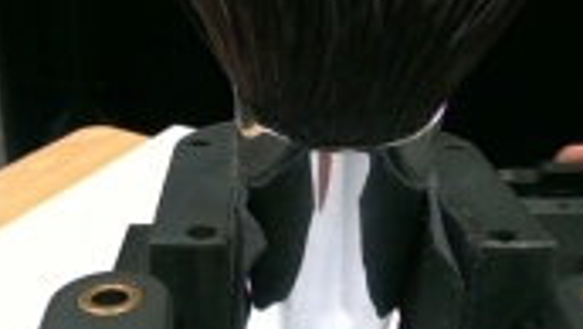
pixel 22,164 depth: 0.628 m
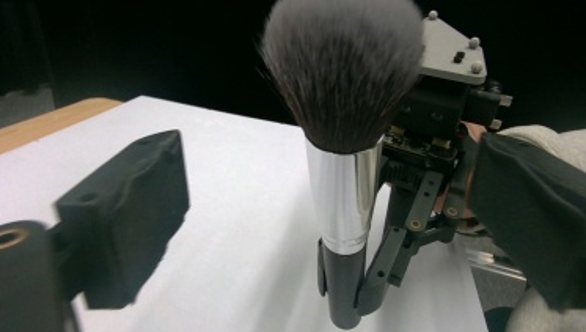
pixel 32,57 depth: 2.045 m
